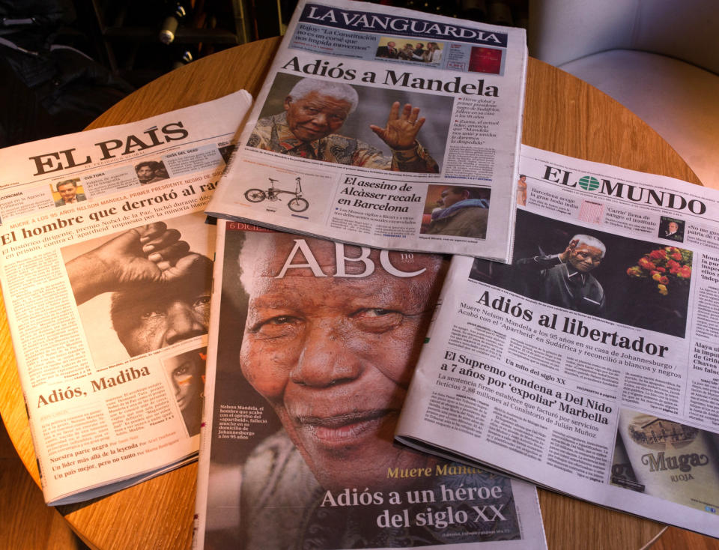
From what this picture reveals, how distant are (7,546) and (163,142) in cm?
67

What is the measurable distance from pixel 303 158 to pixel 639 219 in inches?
14.9

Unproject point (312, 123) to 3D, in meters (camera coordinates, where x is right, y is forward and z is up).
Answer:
(-0.06, 0.66, 0.18)

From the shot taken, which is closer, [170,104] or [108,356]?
[108,356]

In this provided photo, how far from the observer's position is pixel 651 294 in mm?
537

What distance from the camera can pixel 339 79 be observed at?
692 millimetres

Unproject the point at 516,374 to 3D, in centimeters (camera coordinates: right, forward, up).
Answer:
(14, 49, -9)

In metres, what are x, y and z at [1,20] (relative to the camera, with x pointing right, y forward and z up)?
(-0.73, 1.10, 0.52)

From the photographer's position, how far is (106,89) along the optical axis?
119 cm

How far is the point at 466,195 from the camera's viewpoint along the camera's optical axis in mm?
596

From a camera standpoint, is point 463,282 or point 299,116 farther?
point 299,116

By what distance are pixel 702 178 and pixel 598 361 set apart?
485 mm

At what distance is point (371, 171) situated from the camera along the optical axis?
24.5 inches

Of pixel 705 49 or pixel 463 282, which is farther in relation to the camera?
pixel 705 49

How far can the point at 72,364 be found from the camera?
50cm

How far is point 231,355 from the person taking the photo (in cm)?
50

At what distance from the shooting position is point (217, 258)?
21.6 inches

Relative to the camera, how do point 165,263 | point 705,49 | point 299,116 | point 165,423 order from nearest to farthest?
point 165,423, point 165,263, point 299,116, point 705,49

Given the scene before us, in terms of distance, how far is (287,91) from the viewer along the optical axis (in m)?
0.68

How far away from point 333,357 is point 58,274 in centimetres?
30

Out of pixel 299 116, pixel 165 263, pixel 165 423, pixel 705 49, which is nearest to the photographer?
pixel 165 423

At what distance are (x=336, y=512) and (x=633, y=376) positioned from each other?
29cm

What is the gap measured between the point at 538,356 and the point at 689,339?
0.49ft
